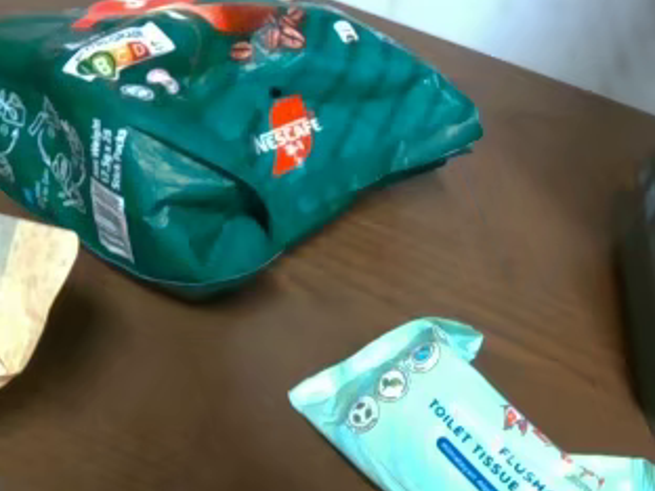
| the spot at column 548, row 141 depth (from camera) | 51.1 centimeters |
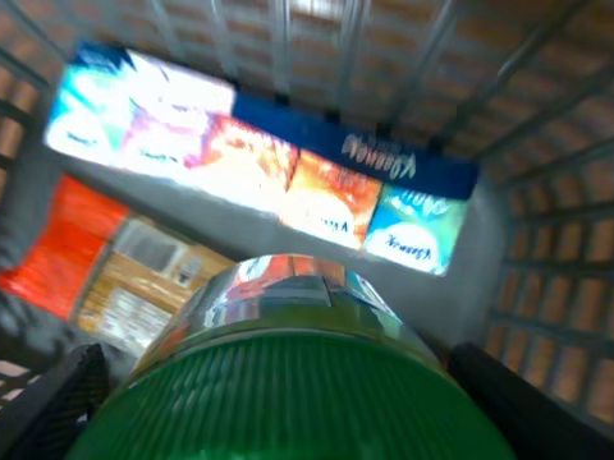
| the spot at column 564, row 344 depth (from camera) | 21.8 centimeters |
